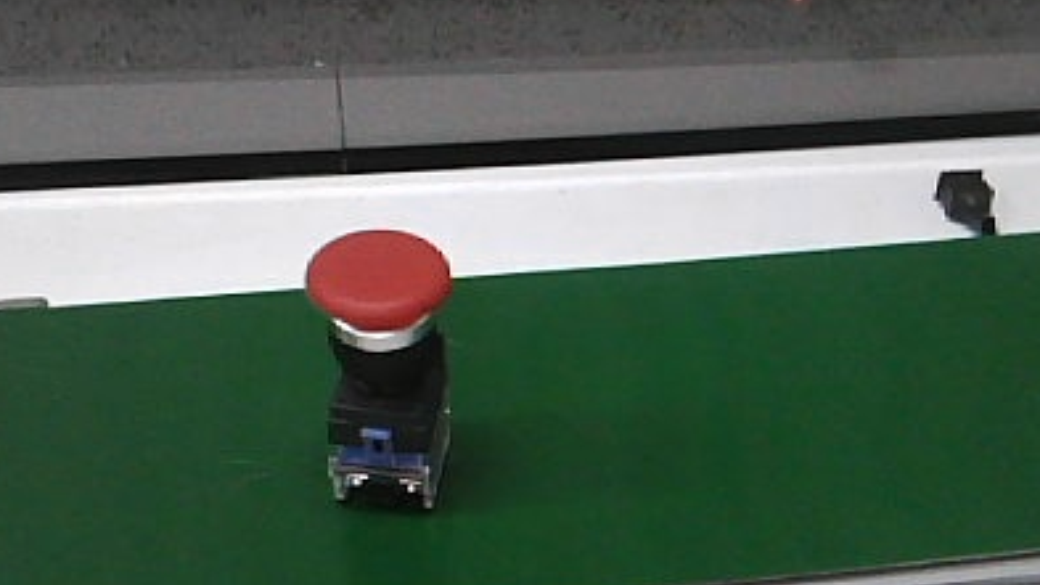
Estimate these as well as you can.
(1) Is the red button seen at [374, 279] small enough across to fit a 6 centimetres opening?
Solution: yes
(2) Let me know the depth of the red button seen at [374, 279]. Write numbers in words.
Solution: thirty-three centimetres
